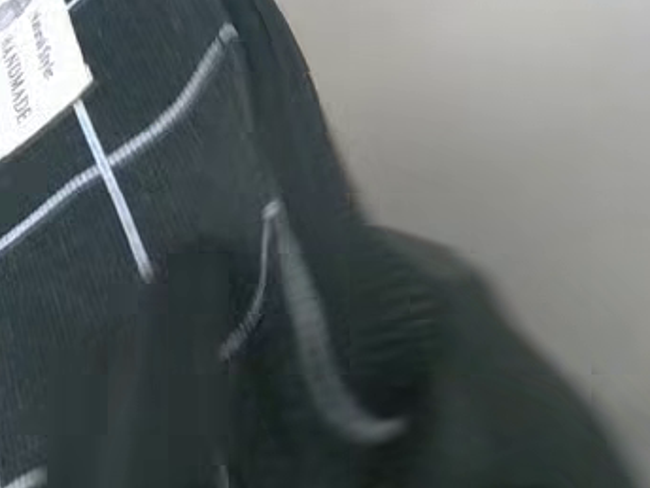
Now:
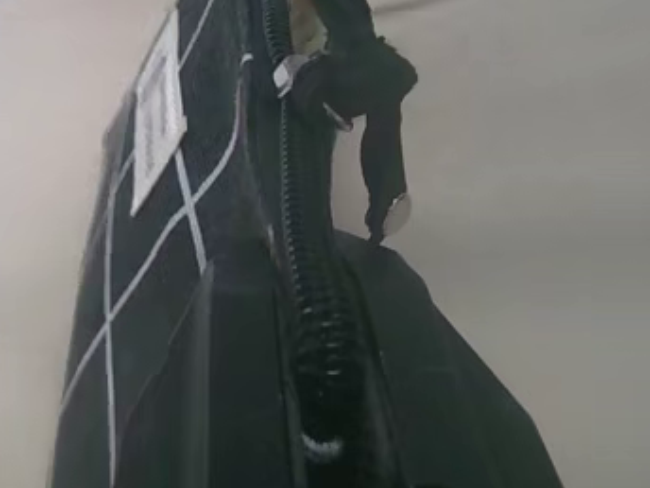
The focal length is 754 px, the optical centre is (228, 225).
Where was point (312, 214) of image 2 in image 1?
on the gripper
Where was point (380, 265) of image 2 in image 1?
on the gripper
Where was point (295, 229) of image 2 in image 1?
on the gripper
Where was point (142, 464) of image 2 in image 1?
on the gripper
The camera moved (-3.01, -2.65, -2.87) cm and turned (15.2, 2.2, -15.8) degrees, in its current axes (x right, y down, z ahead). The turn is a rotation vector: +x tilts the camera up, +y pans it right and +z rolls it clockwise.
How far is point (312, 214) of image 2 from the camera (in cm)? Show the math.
Match in image 1: it moves with the camera, so can't triangulate
Depth ≈ 8.5 cm
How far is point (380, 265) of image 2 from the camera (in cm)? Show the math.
Match in image 1: it moves with the camera, so can't triangulate
Depth ≈ 8.0 cm
